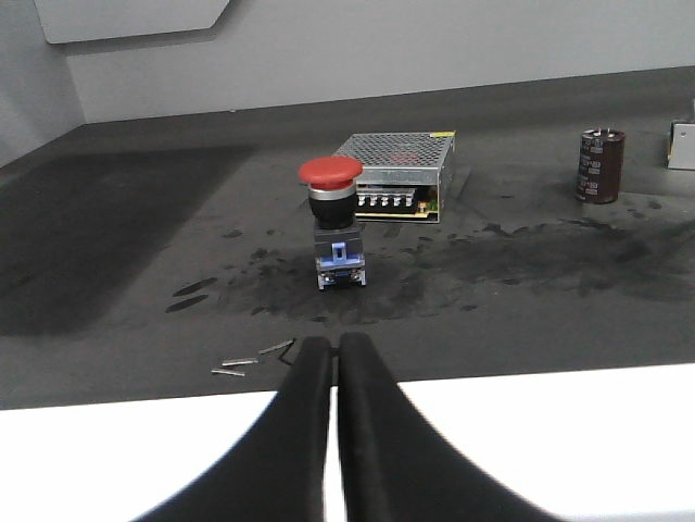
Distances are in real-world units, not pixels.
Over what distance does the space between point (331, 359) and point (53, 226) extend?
0.46 m

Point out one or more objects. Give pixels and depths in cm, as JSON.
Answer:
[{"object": "red-capped switch", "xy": [331, 224], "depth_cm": 32.1}]

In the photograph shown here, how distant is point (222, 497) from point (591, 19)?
3.162 ft

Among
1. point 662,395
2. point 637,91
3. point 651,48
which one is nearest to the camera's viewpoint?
point 662,395

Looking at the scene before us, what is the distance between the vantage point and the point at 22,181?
2.103ft

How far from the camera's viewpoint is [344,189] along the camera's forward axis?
31.2 cm

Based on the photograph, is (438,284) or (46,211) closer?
(438,284)

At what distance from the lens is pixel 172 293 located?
35.2cm

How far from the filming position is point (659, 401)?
19.4 cm

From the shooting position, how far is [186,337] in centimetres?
30.5

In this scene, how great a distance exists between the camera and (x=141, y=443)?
0.21 meters

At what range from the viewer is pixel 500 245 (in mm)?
369

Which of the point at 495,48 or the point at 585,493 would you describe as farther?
the point at 495,48

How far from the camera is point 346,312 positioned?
0.31 m

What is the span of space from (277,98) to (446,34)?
0.966ft

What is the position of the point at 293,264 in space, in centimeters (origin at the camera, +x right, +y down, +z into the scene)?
(-2.9, 2.0, 37.4)

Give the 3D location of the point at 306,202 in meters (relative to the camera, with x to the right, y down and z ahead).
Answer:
(-0.025, -0.031, 0.480)

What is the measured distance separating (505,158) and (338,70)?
1.423 feet
